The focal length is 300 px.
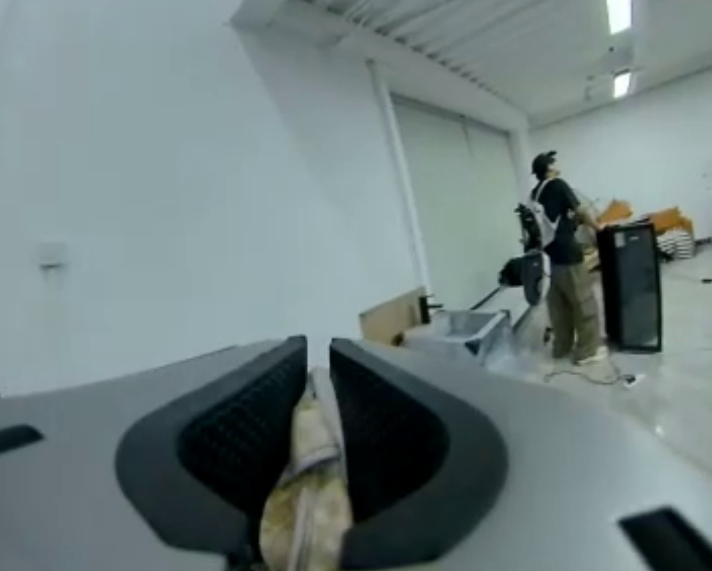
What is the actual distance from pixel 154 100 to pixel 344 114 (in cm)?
119.0

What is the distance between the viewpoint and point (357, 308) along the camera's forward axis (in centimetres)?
179.3

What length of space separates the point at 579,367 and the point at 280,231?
2.735 m

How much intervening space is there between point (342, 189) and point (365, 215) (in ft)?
0.757

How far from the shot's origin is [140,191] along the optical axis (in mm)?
971

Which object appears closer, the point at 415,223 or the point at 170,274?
the point at 170,274

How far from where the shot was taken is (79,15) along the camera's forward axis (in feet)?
2.115

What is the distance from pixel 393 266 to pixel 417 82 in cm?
181.6

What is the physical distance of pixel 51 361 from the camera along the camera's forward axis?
78.6 cm

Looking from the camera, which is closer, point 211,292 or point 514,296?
point 211,292

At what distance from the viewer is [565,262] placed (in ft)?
8.358

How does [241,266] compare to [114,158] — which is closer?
[114,158]

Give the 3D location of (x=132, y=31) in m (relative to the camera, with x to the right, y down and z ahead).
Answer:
(-0.992, -1.061, 0.825)

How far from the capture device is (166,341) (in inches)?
42.40

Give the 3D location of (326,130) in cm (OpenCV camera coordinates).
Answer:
(-16.4, -91.1, 165.4)

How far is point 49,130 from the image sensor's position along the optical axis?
69.4cm

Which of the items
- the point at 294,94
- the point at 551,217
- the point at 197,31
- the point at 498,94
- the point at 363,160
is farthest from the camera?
the point at 498,94

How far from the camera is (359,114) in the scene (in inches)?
73.48

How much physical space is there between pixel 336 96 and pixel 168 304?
1583 millimetres

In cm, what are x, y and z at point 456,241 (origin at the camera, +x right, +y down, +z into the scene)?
(103.5, -41.6, 312.1)

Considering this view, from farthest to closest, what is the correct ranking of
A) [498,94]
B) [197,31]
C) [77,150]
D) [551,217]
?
[498,94] > [551,217] > [197,31] > [77,150]

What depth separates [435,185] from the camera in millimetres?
2908

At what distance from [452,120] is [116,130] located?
3603mm
